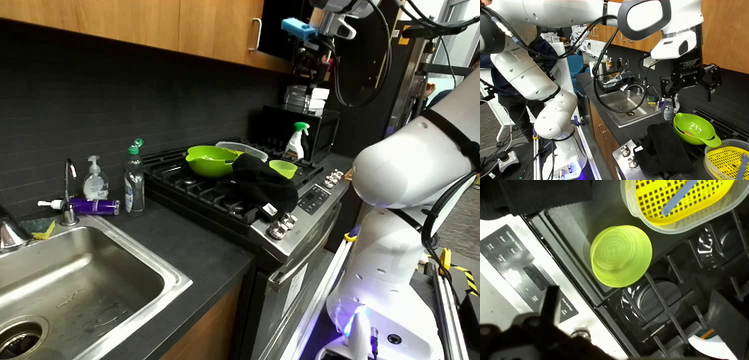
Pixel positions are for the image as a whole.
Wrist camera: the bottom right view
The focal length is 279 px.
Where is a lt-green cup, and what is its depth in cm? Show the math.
Pixel: (621, 257)
Edge pixels: (621, 225), (621, 287)
Span in pixels = 287 - 225 = 62 px
Physical span: about 12.1 cm
Distance = focal length * physical span / span in pixels = 279 * 12.1 / 62 = 54.5 cm
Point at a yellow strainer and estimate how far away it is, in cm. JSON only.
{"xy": [666, 180], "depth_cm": 50.4}
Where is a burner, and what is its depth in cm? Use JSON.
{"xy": [668, 293], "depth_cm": 67.1}
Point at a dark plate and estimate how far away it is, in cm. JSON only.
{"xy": [605, 206], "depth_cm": 51.3}
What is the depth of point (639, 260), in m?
0.548
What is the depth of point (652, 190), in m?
0.503
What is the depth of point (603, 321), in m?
0.640
